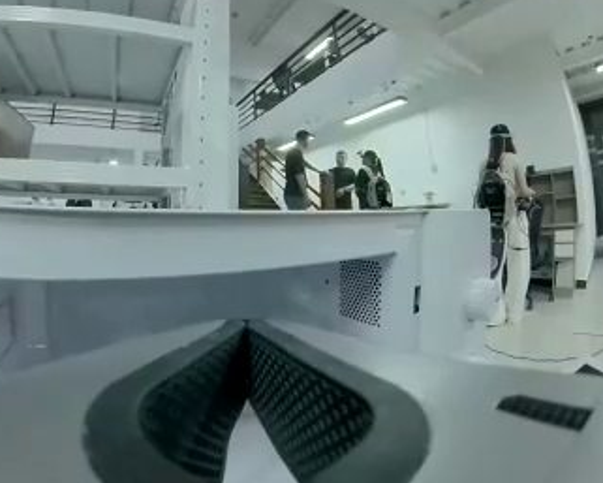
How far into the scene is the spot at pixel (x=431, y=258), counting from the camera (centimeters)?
24.6 centimeters
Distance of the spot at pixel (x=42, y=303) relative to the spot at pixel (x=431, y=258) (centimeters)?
41.9 centimeters
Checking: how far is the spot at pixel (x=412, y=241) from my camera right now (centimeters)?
23.9 centimeters
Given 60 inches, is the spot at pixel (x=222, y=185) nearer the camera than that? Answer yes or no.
yes
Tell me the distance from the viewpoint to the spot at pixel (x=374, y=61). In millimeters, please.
3086 millimeters
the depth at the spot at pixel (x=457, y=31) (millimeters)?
2236 millimeters
